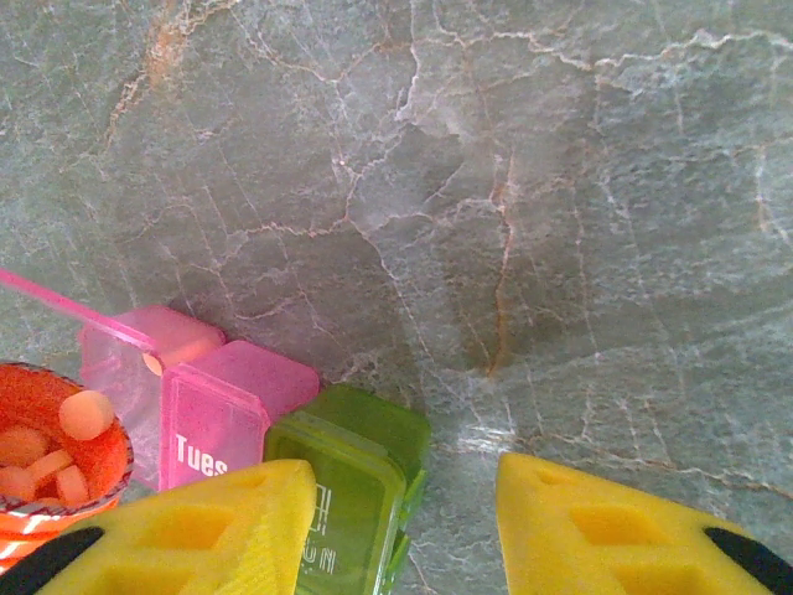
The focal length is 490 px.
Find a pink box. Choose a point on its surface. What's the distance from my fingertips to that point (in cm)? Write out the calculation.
Where the fingertips would meet: pixel (403, 475), depth ~ 9.3 cm
Pink box: pixel (224, 397), depth ~ 9.8 cm
Ahead = object depth - fingertip depth = 9.8 - 9.3 = 0.5 cm
Right of the fingertips ~ -3.6 cm
Down from the fingertips ~ -1.4 cm
Distance = sqrt(ahead**2 + right**2 + down**2) = sqrt(0.5**2 + (-3.6)**2 + (-1.4)**2) = 3.9 cm
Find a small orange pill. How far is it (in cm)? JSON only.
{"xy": [87, 414], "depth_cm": 9.8}
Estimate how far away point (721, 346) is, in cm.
7.9
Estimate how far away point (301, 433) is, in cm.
9.0
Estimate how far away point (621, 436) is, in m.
0.089
